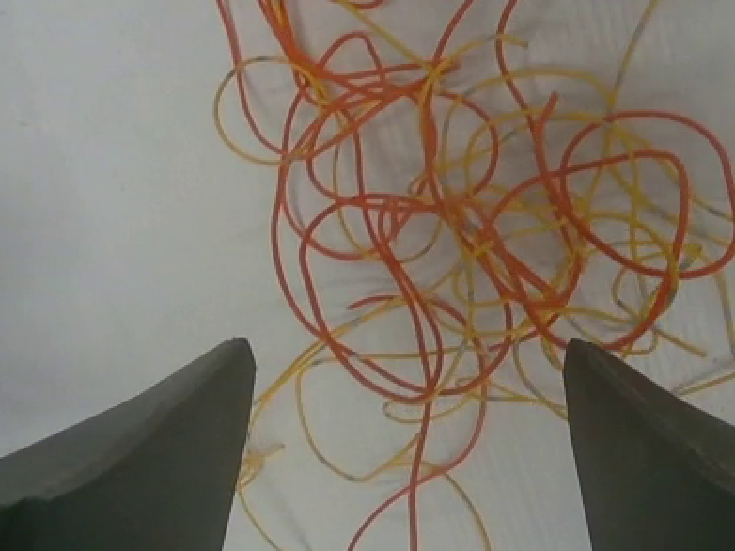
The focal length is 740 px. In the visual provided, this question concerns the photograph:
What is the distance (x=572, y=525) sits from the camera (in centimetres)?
26.2

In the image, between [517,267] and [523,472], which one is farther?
[523,472]

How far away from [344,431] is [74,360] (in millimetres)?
139

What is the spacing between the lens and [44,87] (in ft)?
1.01

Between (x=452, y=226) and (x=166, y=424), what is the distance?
0.16m

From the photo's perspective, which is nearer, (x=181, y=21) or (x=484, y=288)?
(x=484, y=288)

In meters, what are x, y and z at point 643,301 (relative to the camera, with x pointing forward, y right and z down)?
(0.227, 0.087, 0.008)

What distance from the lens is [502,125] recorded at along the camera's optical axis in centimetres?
23.1

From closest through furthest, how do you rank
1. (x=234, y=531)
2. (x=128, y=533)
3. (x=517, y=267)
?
1. (x=128, y=533)
2. (x=517, y=267)
3. (x=234, y=531)

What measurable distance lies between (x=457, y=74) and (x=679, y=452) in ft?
0.56

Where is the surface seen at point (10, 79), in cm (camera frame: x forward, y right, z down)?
(31.3, -14.9, -8.2)

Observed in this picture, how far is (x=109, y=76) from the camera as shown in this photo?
29.1 centimetres

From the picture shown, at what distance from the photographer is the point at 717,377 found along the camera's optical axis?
0.736 feet

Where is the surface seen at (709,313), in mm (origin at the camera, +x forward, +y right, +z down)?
(220, 106, 12)

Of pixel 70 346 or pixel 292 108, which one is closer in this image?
pixel 292 108

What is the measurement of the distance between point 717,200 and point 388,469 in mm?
158

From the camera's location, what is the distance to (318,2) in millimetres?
246

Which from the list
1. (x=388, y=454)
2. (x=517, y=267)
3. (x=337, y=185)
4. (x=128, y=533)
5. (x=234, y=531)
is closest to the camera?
(x=128, y=533)

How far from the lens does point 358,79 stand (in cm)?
24.7

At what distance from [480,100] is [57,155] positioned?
7.31 inches

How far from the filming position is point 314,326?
0.28 m

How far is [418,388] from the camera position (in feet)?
0.89

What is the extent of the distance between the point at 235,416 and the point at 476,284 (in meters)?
0.13
